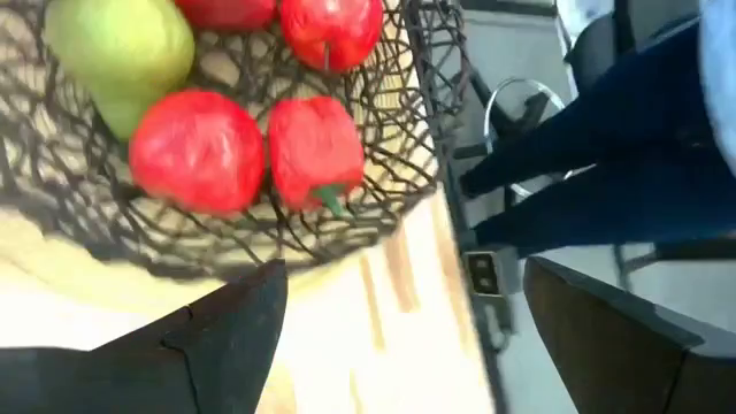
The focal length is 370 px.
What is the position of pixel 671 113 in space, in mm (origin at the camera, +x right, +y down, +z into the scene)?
(485, -158, 596)

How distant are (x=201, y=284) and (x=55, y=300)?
0.090 meters

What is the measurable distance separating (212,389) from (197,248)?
24.4 centimetres

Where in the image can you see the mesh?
(261,235)

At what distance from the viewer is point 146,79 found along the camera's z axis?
0.229m

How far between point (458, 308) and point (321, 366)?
0.146 meters

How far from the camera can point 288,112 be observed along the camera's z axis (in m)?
0.255

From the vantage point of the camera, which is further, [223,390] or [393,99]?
[393,99]

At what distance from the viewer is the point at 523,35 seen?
5.738ft

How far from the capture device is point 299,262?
317 millimetres

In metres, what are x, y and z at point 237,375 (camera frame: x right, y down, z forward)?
(-0.028, 0.034, 0.076)

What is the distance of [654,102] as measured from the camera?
610 millimetres

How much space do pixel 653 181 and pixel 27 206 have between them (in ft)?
2.762

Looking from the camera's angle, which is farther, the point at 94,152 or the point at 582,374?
the point at 94,152

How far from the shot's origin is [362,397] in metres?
0.323

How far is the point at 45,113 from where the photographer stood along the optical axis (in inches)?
10.22

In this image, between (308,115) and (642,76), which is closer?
(308,115)

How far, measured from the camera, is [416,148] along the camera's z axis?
376 millimetres
